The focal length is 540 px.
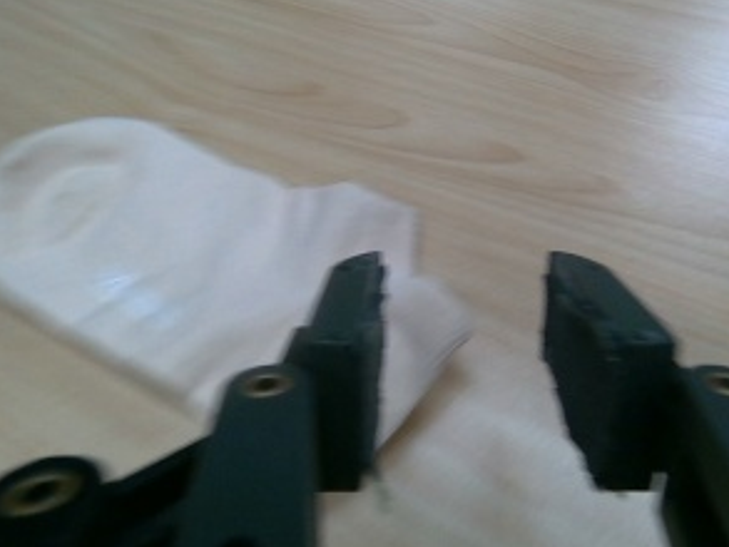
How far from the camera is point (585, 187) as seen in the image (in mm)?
186

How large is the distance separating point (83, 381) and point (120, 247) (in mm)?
50

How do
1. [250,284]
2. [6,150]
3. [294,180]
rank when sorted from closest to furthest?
[250,284], [294,180], [6,150]

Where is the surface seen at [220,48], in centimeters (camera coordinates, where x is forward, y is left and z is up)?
(25.3, 6.5, 10.3)

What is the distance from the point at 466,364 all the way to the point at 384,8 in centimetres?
18.0

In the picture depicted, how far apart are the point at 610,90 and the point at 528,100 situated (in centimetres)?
3.4

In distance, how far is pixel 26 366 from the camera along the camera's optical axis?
181 mm

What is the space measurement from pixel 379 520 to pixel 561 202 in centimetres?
11.9

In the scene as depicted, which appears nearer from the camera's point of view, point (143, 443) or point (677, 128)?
point (143, 443)

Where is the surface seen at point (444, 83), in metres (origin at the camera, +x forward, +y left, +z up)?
(0.222, -0.034, 0.079)

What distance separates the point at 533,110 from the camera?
0.21 m

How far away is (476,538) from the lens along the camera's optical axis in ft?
0.45

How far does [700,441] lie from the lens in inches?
2.35

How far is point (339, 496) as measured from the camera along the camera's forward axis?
14.6cm

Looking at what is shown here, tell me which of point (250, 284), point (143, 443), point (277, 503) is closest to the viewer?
point (277, 503)

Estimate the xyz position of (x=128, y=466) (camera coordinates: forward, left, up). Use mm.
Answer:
(158, 65, -54)

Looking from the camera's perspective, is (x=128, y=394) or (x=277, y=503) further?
(x=128, y=394)

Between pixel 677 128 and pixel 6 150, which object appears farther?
pixel 6 150

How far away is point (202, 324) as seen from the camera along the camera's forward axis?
0.18 metres

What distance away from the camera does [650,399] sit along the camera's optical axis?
69 millimetres

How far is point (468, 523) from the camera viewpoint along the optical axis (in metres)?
0.14

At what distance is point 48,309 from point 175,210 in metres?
0.05
